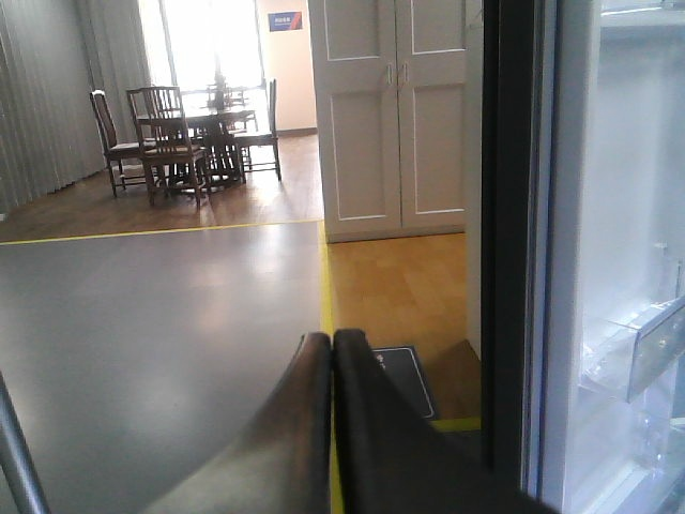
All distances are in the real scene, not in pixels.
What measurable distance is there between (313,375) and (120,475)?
1495mm

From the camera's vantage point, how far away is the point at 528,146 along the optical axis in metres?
0.515

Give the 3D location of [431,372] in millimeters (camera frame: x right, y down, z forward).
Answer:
(371, 497, 1922)

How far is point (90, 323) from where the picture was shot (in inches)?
89.28

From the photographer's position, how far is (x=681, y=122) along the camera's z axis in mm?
663

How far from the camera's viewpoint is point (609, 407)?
0.708 m

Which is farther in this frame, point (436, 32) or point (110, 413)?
point (436, 32)

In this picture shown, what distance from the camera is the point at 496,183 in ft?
1.809

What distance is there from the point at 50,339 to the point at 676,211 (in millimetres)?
2197

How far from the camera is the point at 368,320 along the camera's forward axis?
2041 millimetres

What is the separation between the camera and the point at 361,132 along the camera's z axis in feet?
10.765

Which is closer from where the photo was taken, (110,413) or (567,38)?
(567,38)

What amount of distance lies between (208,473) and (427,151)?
3351mm

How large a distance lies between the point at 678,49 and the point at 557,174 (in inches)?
10.49

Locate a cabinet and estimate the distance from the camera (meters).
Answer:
[397, 119], 3.252 meters

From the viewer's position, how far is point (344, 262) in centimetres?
269.6

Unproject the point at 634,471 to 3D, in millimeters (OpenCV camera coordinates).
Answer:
(452, 351, 791)

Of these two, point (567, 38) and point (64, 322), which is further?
point (64, 322)
